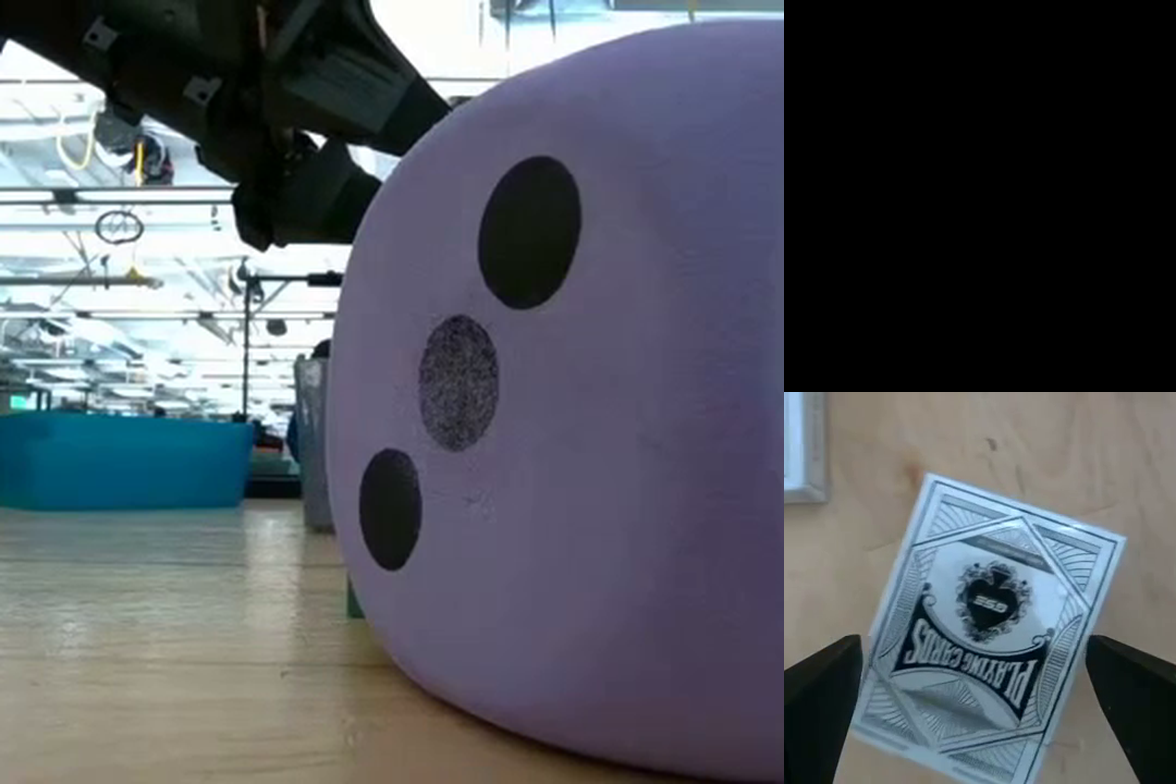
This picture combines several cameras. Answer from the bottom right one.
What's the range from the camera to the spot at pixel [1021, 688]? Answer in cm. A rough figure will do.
11 cm from the camera.

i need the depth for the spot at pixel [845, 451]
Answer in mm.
Maybe 134 mm.

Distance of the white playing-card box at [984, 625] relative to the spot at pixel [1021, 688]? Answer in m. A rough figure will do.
Approximately 0.02 m.

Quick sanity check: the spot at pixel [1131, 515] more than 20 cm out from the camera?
no

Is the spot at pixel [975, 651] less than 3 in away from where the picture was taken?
no

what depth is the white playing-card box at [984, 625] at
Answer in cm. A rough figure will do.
About 11 cm.

